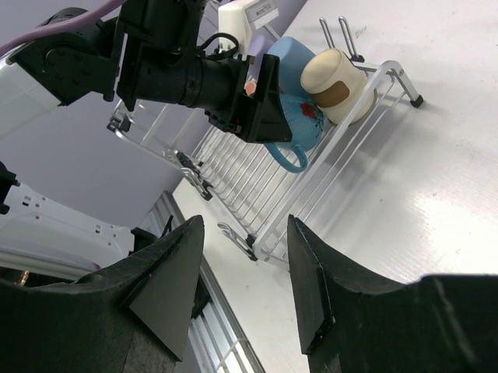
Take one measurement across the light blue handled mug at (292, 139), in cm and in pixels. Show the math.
True size ≈ 10.5 cm
Opposite edges: (284, 168), (305, 98)
Apparent size = √((305 − 284)² + (168 − 98)²) = 73 px
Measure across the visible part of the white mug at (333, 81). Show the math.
True size ≈ 6.4 cm
Opposite edges: (314, 101), (352, 64)
Apparent size = √((352 − 314)² + (101 − 64)²) = 53 px
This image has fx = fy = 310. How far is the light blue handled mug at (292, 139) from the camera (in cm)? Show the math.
Depth = focal length × true size ÷ apparent size = 310 × 10.5 ÷ 73 = 44.6 cm
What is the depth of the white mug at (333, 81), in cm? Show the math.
Depth = focal length × true size ÷ apparent size = 310 × 6.4 ÷ 53 = 37.4 cm
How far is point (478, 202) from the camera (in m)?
0.324
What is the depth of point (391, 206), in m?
0.389
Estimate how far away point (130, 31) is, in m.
0.265
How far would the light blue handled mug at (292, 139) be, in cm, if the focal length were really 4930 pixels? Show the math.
Depth = focal length × true size ÷ apparent size = 4930 × 10.5 ÷ 73 = 709.1 cm
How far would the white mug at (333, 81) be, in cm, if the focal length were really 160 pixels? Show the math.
Depth = focal length × true size ÷ apparent size = 160 × 6.4 ÷ 53 = 19.3 cm
